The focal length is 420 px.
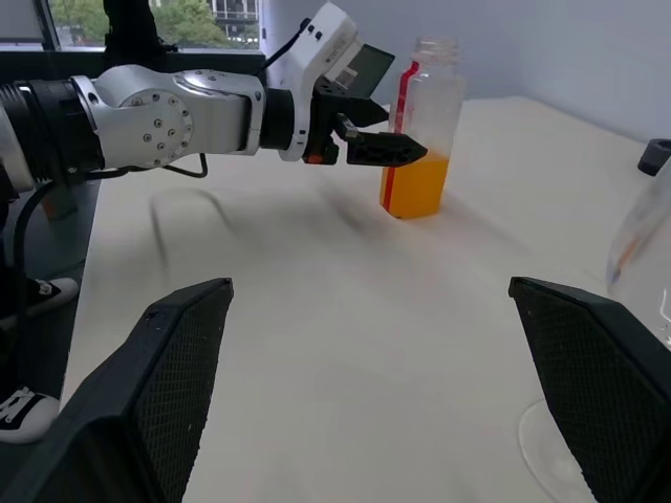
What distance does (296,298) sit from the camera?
1.016 ft

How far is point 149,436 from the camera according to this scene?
0.198 feet

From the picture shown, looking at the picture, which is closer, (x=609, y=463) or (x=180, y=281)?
(x=609, y=463)

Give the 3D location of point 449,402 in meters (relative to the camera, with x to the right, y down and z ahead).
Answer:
(0.067, 0.088, 0.239)

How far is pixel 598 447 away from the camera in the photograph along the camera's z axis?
0.071 m

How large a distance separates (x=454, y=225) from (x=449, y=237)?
24 millimetres

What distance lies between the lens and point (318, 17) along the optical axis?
318 millimetres

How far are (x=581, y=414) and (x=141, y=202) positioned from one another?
0.423 m

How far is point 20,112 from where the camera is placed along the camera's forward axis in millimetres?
253

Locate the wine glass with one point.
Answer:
[640,315]

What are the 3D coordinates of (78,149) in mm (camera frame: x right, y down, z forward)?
(-170, -68, 273)

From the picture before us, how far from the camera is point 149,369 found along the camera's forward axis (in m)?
0.063

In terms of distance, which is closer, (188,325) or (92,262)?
(188,325)

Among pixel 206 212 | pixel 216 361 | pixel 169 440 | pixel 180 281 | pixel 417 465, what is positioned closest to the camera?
pixel 169 440

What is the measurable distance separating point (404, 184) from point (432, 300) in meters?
0.131

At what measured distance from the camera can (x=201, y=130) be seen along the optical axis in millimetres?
313

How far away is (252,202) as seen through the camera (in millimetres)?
429

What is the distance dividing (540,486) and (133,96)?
1.075 feet
